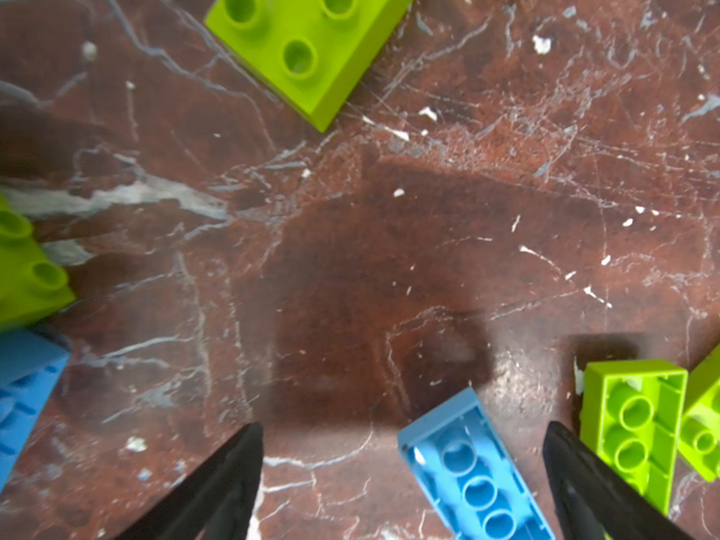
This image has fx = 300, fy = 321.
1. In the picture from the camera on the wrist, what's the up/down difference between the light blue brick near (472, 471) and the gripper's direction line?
Down 0.9 inches.
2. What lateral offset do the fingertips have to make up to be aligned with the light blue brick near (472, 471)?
Right 1.0 inches.
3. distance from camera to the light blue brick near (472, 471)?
4.4 inches.
